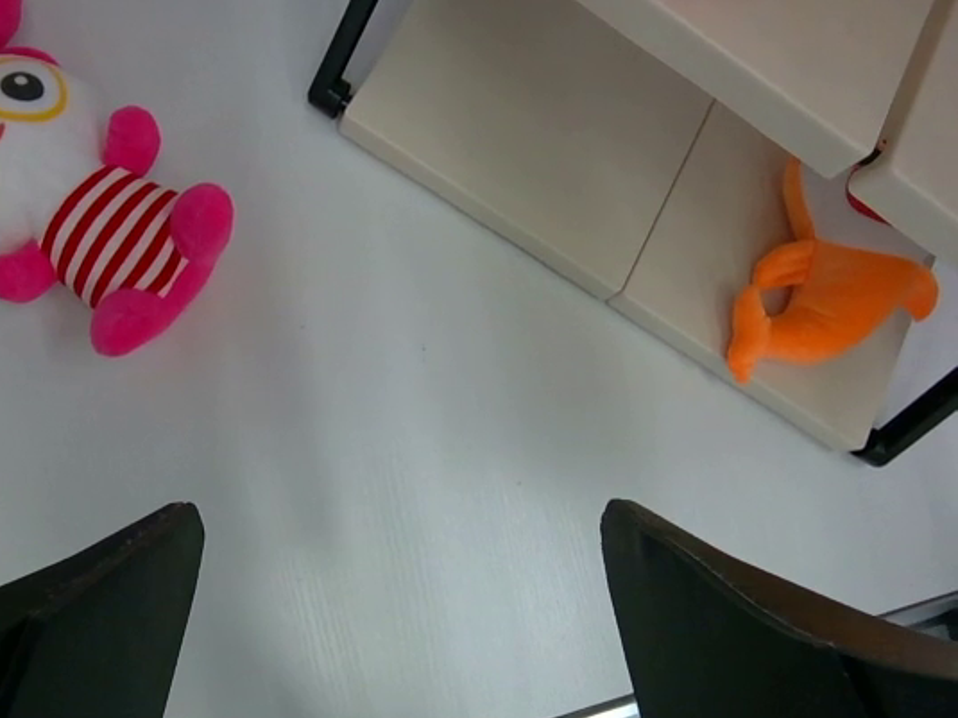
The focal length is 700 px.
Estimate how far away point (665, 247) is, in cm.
51.1
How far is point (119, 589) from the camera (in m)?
0.11
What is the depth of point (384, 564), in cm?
47.0
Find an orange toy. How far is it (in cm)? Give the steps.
Pixel: (847, 287)
Endpoints: (740, 382), (851, 248)
Size in pixels = sqrt((851 - 740)**2 + (382 - 248)**2) = 174 px
Real size ~ 11.9 cm
Depth = focal length * real size / size in pixels = 700 * 11.9 / 174 = 47.9 cm
